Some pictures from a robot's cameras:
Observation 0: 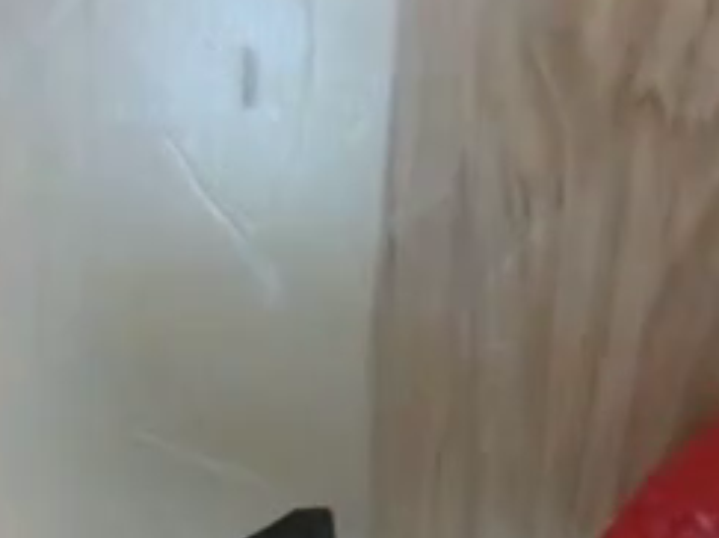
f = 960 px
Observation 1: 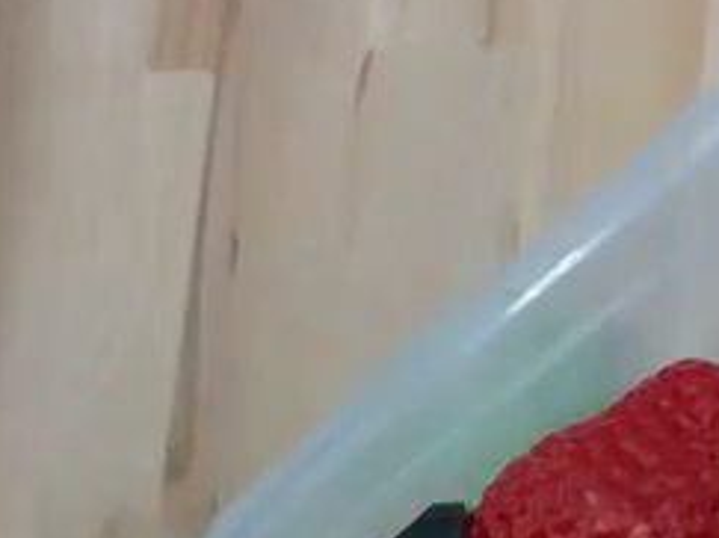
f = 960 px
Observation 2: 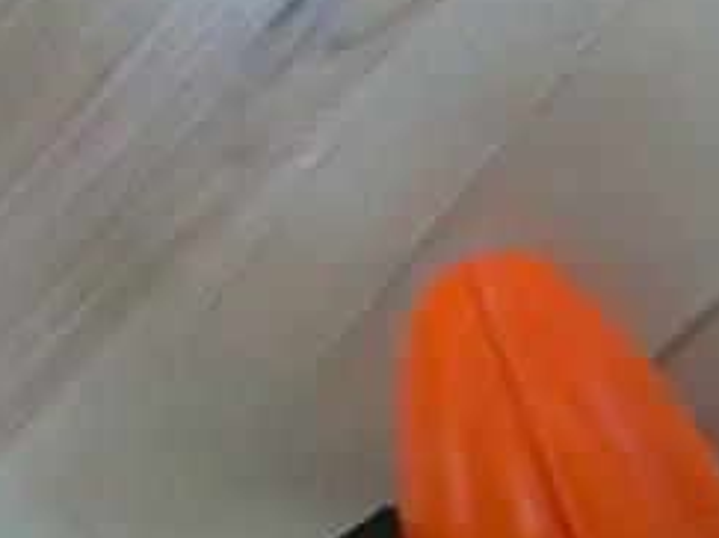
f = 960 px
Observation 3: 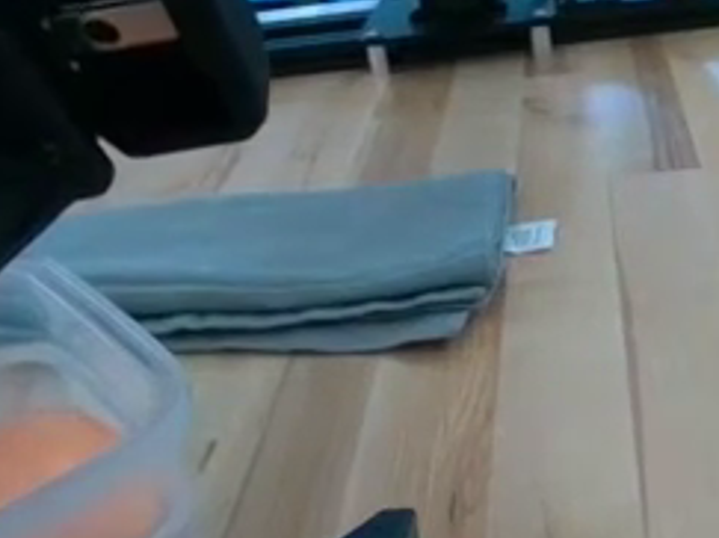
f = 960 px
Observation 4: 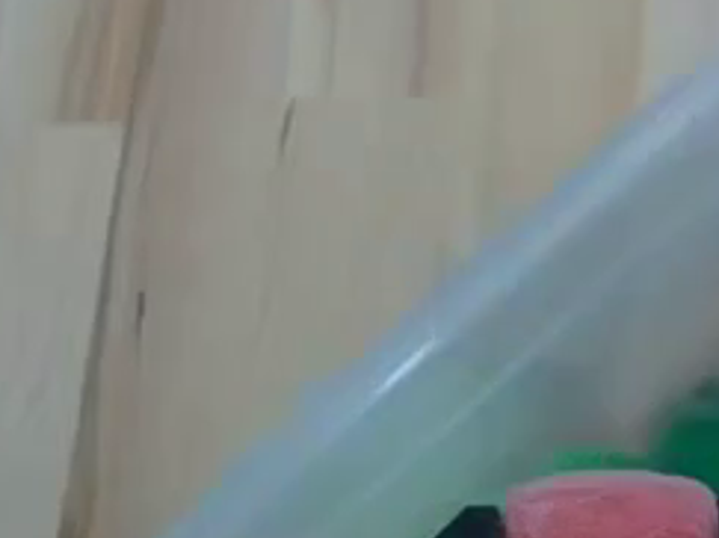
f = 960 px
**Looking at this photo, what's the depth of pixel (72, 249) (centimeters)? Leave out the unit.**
26.8

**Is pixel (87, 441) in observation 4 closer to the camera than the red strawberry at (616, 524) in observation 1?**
no

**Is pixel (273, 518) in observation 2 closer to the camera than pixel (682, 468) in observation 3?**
yes

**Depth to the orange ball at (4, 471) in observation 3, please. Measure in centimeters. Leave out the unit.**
20.8

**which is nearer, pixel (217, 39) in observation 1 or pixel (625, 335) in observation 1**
pixel (625, 335) in observation 1

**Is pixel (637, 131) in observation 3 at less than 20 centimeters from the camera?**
no

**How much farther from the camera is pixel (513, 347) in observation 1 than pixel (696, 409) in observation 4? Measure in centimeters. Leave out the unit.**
7.3

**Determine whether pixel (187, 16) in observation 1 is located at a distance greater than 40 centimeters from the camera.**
no

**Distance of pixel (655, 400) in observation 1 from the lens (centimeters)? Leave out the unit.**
10.6

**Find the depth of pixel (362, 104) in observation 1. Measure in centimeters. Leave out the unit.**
25.8

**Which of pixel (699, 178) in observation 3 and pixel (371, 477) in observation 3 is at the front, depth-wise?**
pixel (371, 477) in observation 3

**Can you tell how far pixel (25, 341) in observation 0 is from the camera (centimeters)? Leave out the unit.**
11.3

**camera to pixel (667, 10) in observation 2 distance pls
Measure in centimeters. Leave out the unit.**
9.7

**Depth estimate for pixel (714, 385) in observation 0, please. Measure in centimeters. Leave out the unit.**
10.0

